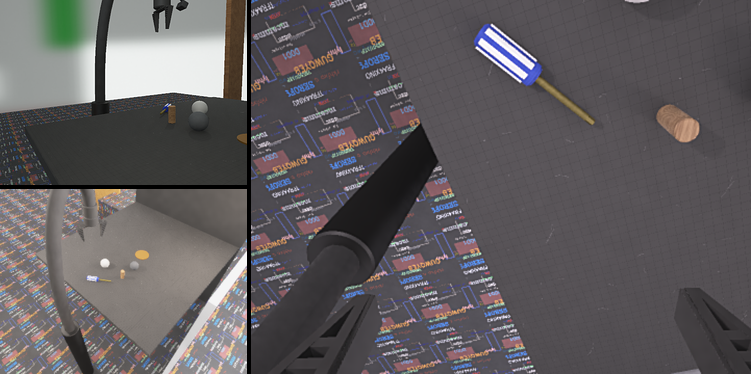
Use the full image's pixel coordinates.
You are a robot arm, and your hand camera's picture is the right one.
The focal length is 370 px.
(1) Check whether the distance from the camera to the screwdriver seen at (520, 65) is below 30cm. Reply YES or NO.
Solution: NO.
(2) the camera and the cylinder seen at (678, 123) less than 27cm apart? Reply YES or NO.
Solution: NO.
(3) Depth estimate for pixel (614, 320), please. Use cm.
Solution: ~53.8cm.
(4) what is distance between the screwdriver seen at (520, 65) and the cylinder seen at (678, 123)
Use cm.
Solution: ~16.3cm.
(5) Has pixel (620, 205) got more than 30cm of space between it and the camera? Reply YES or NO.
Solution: YES.
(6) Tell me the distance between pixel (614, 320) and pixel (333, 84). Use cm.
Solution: ~103.1cm.
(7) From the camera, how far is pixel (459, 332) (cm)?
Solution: ~156.4cm.
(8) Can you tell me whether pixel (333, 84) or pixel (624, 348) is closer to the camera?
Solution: Pixel (624, 348).
